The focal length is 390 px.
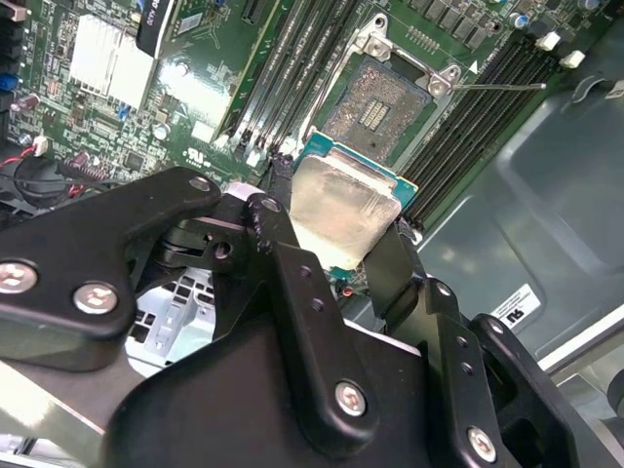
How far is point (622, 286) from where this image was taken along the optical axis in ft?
0.516

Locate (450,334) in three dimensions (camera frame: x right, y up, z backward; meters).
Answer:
(0.034, -0.025, -0.094)

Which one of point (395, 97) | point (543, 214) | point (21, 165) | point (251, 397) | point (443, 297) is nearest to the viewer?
point (251, 397)

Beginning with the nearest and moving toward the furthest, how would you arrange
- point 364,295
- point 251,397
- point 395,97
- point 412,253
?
point 251,397, point 412,253, point 395,97, point 364,295

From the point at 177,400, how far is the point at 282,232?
0.174 ft

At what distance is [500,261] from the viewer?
0.749 feet

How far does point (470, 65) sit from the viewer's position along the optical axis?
23.7 centimetres

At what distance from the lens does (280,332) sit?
7.5cm

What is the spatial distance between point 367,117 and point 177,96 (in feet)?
0.409

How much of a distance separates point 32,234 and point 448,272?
25.0 centimetres

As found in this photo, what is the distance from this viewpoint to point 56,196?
280 mm

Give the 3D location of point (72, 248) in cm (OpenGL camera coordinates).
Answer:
(-4.1, -0.3, -6.6)

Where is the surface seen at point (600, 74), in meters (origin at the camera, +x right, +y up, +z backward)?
(0.166, 0.091, -0.219)

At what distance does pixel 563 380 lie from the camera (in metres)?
0.173

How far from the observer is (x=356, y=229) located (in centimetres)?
14.9

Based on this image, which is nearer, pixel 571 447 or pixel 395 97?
pixel 571 447

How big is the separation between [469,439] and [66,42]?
28.7 centimetres

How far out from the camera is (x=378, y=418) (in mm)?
62

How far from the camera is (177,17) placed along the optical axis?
165 millimetres

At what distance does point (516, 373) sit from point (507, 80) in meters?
0.207

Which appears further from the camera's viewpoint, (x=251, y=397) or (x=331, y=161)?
(x=331, y=161)

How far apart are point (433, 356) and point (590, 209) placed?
0.519 feet

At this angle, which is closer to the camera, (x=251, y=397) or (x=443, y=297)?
(x=251, y=397)
